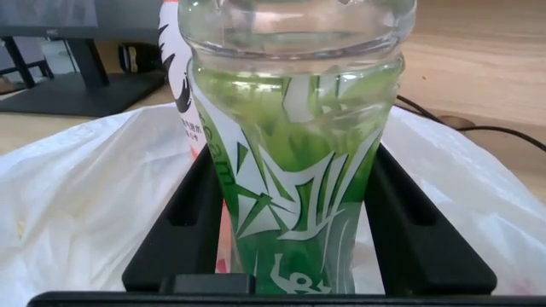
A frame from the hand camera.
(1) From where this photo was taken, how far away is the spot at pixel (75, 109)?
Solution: Somewhere near 17.0in.
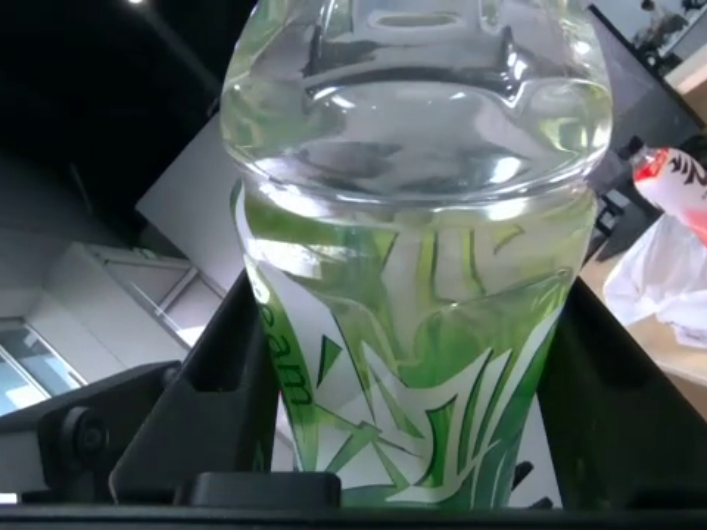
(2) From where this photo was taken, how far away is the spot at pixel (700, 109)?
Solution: Somewhere near 33.8in.
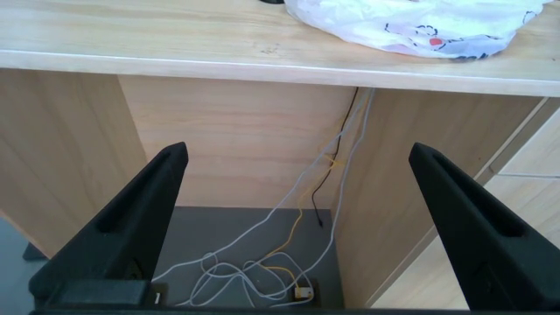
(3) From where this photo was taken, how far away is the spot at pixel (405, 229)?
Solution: Somewhere near 24.9in.
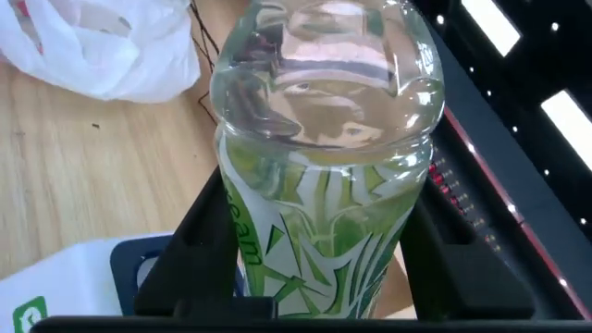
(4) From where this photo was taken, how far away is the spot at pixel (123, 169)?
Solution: Somewhere near 10.2in.
